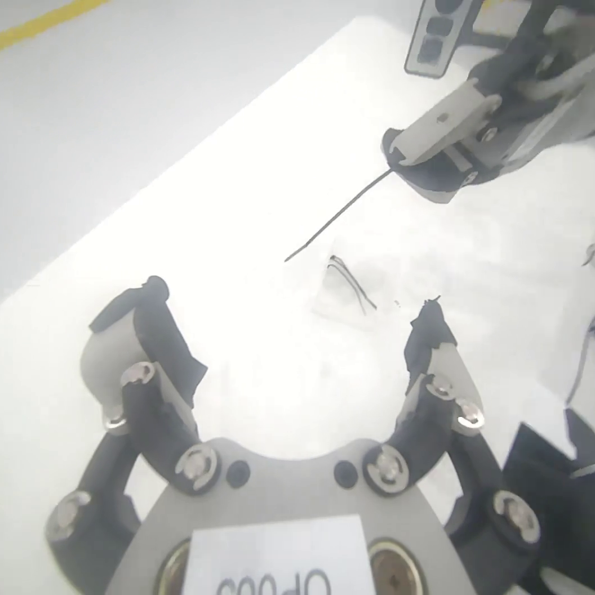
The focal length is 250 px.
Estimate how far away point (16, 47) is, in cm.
125.5
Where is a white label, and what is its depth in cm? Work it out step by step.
Pixel: (314, 556)
Endpoints: (190, 554), (367, 554)
Size in pixels = 367 - 190 = 177 px
Real size: about 3.2 cm
Depth = focal length * real size / size in pixels = 250 * 3.2 / 177 = 4.5 cm
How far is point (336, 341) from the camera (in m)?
0.33
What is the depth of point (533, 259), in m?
0.40
